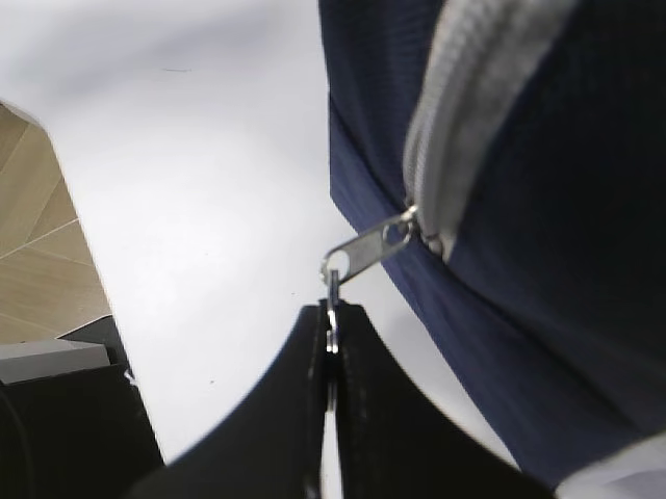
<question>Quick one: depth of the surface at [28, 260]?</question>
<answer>106.9 centimeters</answer>
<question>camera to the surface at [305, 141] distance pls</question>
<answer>24.6 centimeters</answer>
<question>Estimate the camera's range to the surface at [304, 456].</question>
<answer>6.3 centimeters</answer>
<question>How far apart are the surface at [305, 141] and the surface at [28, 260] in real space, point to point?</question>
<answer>103.7 centimeters</answer>
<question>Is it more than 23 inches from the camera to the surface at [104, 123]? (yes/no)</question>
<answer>no</answer>
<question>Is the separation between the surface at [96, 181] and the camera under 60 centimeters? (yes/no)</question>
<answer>yes</answer>
